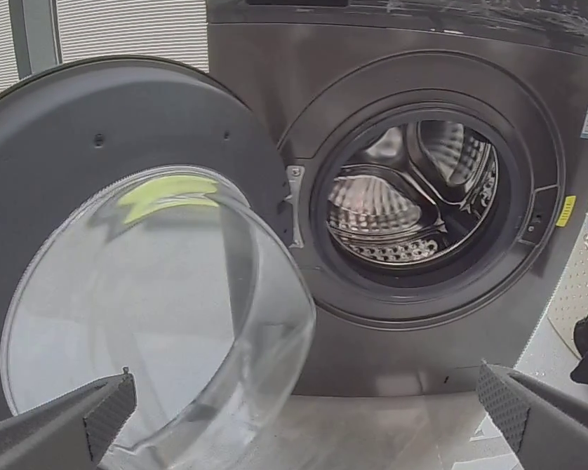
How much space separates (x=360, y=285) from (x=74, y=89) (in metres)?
0.491

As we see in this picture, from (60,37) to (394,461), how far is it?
158.8 cm

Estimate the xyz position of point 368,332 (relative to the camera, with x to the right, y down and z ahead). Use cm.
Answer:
(13.2, 17.5, 63.5)

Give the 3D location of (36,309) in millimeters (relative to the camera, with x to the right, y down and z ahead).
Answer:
(-168, 52, 209)

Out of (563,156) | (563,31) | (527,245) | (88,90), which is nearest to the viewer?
(88,90)

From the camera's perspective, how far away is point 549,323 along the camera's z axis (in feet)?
3.002

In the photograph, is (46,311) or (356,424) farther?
(356,424)

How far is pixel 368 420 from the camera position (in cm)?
71.3

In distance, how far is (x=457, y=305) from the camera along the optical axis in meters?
0.601

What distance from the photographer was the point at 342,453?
65.4 cm

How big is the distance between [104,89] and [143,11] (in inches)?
43.60

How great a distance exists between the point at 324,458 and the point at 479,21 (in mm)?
758

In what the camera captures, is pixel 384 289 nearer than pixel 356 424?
Yes

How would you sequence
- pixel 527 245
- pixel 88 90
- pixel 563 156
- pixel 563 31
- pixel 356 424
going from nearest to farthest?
1. pixel 88 90
2. pixel 563 31
3. pixel 563 156
4. pixel 527 245
5. pixel 356 424

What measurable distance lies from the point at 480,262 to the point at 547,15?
1.246ft

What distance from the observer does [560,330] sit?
0.857 metres

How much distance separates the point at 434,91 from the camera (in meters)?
0.415

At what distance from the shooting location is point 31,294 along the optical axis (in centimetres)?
20.4

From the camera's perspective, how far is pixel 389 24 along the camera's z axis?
36.6 cm

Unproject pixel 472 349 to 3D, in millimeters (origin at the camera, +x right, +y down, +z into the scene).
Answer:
(349, 232, 662)

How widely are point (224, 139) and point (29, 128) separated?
0.565 ft

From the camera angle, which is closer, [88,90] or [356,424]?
[88,90]

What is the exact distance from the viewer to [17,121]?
171 mm
